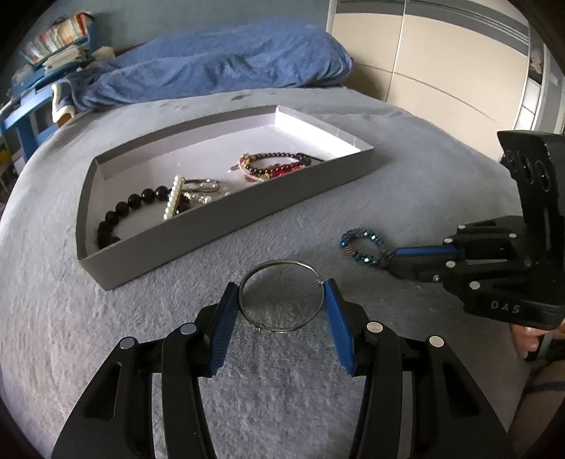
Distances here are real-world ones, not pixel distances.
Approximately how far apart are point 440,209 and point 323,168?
0.531 ft

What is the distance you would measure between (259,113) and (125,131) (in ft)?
1.016

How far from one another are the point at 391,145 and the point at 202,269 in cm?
37.5

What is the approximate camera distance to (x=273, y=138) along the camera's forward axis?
0.291 m

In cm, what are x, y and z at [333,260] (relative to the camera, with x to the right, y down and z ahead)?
(3.6, 1.9, 15.1)

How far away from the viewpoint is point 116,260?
0.344 feet

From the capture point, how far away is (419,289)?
135 mm

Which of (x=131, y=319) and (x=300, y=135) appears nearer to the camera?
(x=131, y=319)

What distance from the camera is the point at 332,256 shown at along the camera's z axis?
0.154 metres

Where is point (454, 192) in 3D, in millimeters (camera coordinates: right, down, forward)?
(262, -62, 252)

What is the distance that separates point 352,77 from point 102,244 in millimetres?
1926

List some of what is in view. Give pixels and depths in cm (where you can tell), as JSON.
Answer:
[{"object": "grey tray", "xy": [219, 226], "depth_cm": 14.8}, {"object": "beige wall", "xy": [441, 60]}, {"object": "blue duvet", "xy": [219, 67], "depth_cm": 67.2}, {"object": "silver wire bangle", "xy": [281, 296]}, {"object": "black bead bracelet", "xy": [134, 204]}]

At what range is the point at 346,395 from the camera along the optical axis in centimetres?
8.6

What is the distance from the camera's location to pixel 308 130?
291mm

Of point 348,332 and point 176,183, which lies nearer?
point 348,332

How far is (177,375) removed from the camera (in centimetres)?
5.2

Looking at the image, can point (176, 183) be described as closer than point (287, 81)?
Yes

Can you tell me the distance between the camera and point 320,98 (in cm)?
60.3
